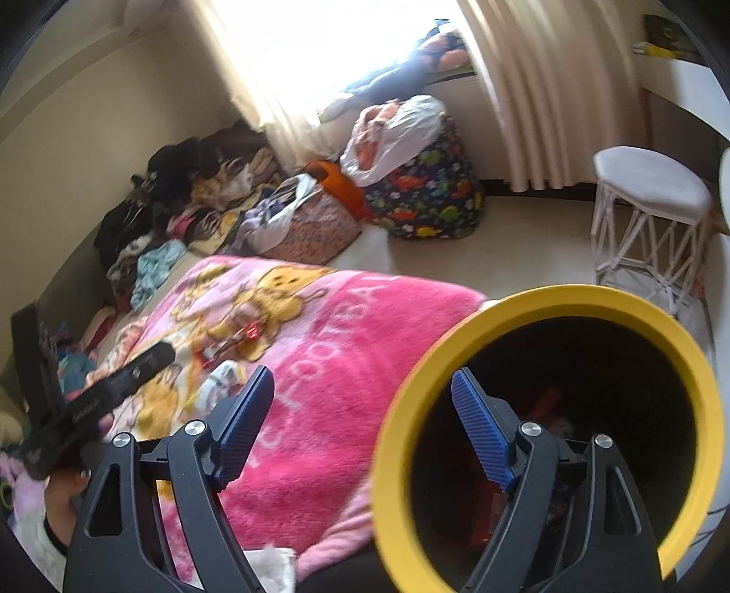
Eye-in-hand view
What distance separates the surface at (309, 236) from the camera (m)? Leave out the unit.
1.37

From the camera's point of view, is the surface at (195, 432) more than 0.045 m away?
yes

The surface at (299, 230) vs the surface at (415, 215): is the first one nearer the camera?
no

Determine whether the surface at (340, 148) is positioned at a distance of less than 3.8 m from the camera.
yes

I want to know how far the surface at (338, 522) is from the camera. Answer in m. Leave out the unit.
0.17

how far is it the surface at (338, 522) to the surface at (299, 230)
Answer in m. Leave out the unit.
1.31

